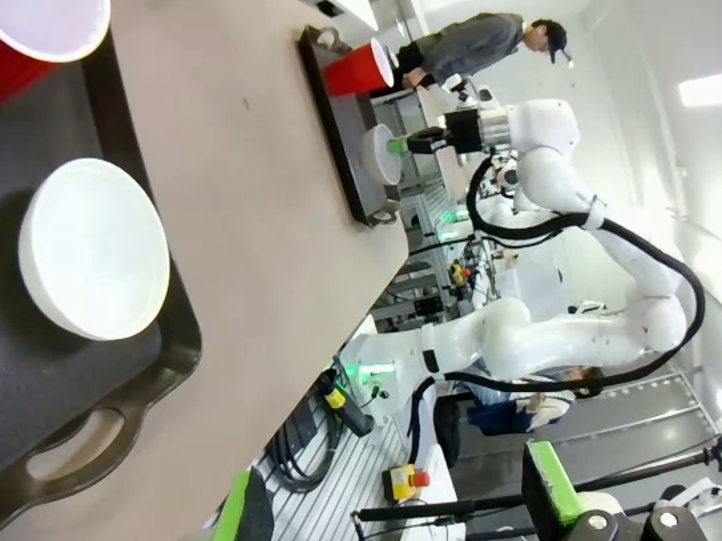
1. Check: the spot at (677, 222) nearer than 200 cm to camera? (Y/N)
N.
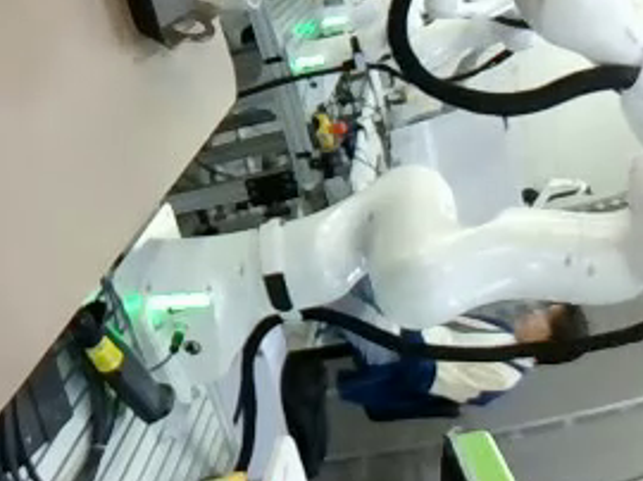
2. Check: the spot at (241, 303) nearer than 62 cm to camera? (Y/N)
N.
